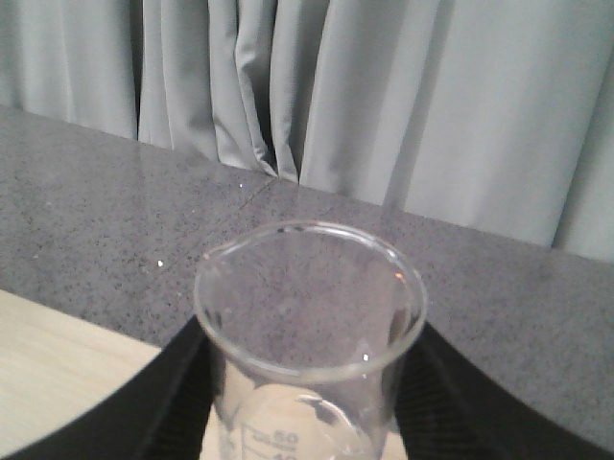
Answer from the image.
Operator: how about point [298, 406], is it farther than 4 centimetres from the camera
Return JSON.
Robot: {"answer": true}
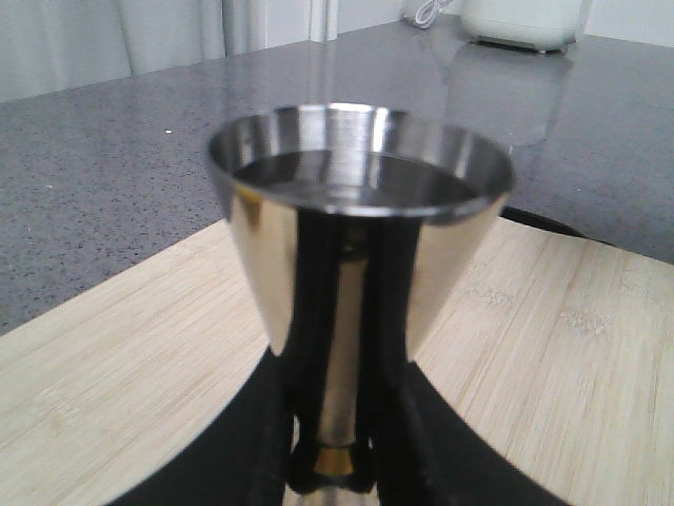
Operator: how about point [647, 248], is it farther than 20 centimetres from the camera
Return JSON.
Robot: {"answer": true}
